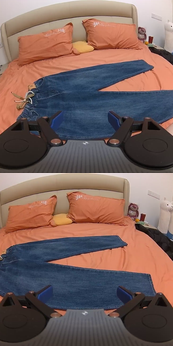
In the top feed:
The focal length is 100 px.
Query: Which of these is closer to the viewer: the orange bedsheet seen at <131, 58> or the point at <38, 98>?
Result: The point at <38, 98>, by the look of it.
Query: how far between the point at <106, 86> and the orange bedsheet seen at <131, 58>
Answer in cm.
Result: I get 47.5 cm.
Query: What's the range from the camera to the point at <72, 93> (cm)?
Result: It's about 49.4 cm away.
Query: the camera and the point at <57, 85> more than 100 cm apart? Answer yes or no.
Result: No
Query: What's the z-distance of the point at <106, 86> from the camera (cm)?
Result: I'd estimate 56.0 cm.
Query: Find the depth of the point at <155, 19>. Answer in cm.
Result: Approximately 115.8 cm.
